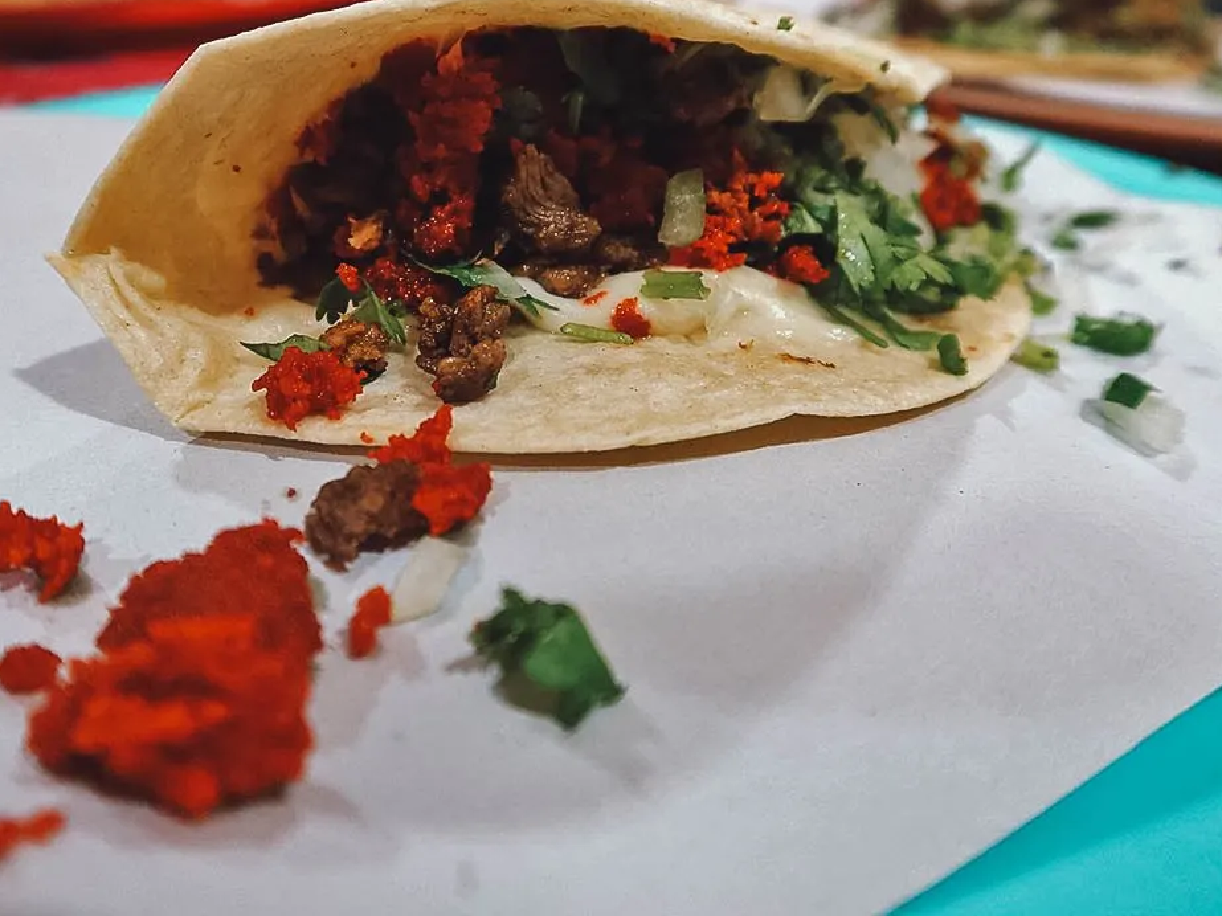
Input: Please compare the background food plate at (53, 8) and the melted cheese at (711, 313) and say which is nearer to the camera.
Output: melted cheese
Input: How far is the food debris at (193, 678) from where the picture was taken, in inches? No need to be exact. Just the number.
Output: 6
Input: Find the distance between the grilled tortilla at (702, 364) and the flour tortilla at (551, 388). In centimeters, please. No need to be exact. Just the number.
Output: 2
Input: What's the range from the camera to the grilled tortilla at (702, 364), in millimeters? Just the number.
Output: 220
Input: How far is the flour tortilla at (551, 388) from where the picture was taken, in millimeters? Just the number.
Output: 214
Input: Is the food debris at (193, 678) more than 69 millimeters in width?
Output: No.
